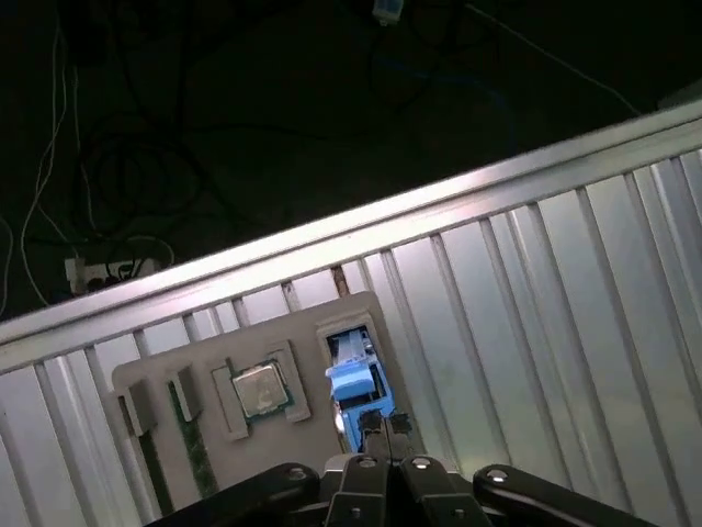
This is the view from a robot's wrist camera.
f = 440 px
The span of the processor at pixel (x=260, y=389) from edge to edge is 3.4 cm.
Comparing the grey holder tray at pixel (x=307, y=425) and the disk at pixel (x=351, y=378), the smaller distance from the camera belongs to the disk.
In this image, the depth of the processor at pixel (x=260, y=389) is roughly 31.0 cm.
